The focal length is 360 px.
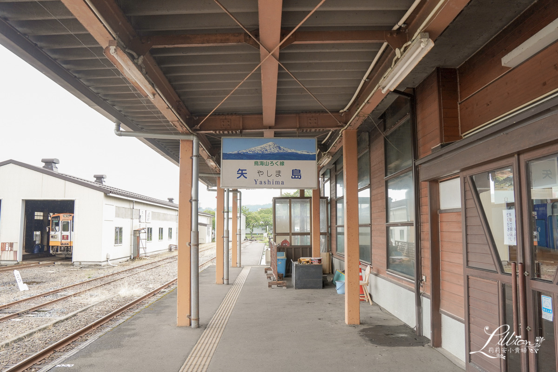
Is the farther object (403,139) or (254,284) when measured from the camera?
(254,284)

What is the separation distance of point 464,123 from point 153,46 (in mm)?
4098

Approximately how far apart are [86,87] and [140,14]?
7.33 ft

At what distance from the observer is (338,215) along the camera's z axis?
12805 millimetres

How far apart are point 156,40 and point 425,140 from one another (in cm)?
402

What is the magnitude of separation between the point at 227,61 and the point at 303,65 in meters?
1.07

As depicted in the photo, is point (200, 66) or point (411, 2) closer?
point (411, 2)

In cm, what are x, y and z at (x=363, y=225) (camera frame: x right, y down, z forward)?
(216, 101, 931)

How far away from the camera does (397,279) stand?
6.84m

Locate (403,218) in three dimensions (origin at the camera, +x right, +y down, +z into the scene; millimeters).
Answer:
(2282, 591, 6641)

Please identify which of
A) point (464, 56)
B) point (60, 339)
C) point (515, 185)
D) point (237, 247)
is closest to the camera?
point (515, 185)

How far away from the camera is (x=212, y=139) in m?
9.42

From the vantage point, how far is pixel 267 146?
21.1 feet

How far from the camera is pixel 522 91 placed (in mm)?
3715

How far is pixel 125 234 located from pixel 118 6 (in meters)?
19.9

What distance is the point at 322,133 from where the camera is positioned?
808cm

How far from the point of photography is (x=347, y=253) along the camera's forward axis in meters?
6.69

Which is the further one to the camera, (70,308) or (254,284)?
(254,284)

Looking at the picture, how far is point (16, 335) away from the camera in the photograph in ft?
20.5

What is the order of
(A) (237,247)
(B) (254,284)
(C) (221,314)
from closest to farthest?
(C) (221,314) → (B) (254,284) → (A) (237,247)

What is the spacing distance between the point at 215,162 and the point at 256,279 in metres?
4.94

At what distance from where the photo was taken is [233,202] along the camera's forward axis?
16188 millimetres

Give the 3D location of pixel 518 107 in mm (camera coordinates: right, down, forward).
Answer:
(2484, -818, 3773)
